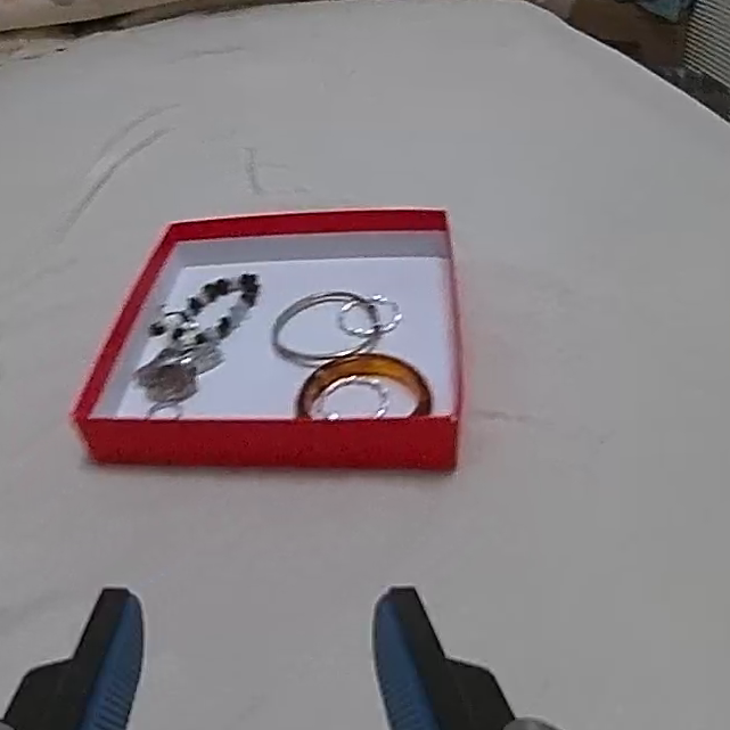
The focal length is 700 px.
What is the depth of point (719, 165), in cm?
54.9
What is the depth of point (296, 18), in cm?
107.1
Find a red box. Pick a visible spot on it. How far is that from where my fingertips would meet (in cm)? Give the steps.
Where the fingertips would meet: pixel (267, 616), depth ≈ 12.9 cm
Red box: pixel (270, 445), depth ≈ 34.4 cm
Ahead = object depth - fingertip depth = 34.4 - 12.9 = 21.5 cm
Right of the fingertips ≈ 0.3 cm
Down from the fingertips ≈ -2.6 cm
Distance = sqrt(ahead^2 + right^2 + down^2) = sqrt(21.5^2 + 0.3^2 + (-2.6)^2) = 21.7 cm
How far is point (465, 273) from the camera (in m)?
0.46
